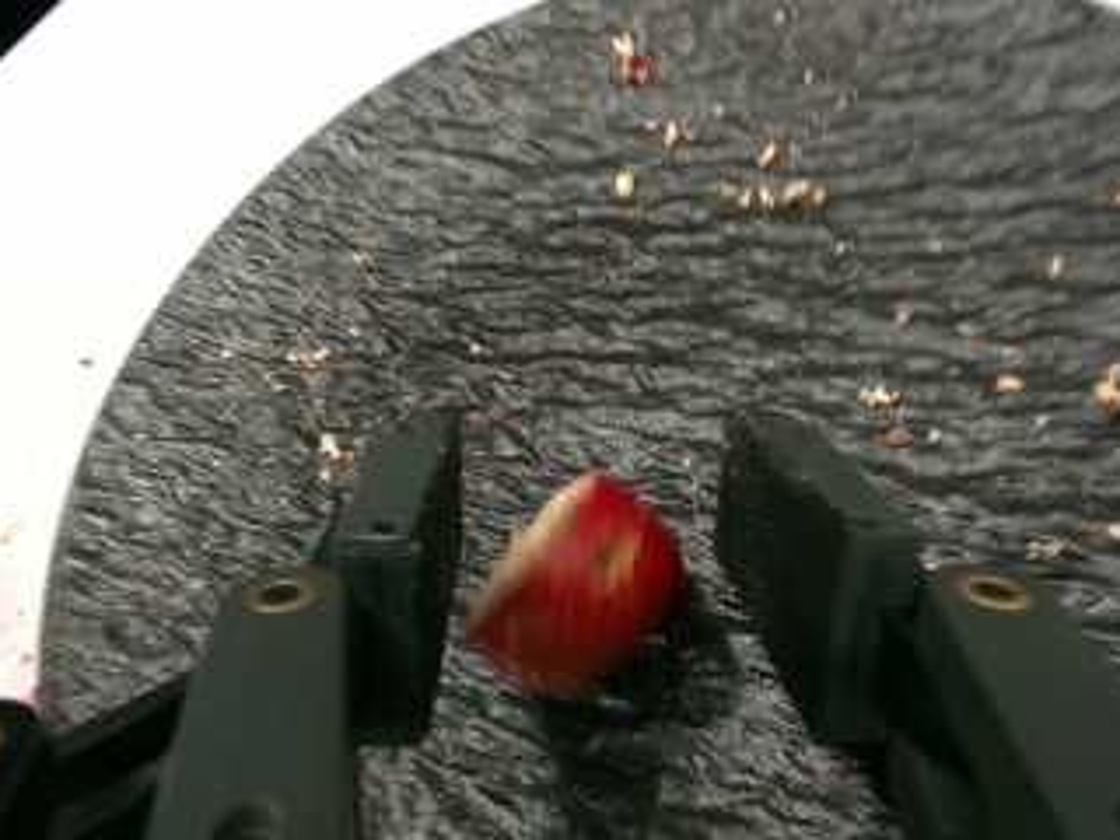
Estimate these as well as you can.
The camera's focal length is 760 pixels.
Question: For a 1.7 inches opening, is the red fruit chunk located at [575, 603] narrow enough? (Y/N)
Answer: Y.

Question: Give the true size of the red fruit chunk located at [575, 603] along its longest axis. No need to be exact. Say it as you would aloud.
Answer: One inch.

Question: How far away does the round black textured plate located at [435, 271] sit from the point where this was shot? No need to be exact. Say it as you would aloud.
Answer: Six inches.

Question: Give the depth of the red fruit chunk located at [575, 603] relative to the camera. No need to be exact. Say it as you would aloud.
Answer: Three inches.

